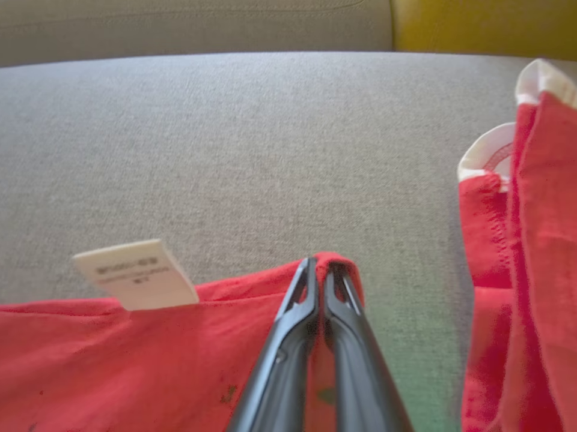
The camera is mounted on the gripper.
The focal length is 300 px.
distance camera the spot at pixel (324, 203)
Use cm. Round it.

~15 cm.

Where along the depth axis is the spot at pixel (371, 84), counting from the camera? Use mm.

~204 mm.

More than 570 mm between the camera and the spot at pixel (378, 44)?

No.

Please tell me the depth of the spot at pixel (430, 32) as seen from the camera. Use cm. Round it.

~34 cm.

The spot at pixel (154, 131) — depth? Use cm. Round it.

~19 cm.

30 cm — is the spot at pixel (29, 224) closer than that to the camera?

Yes.

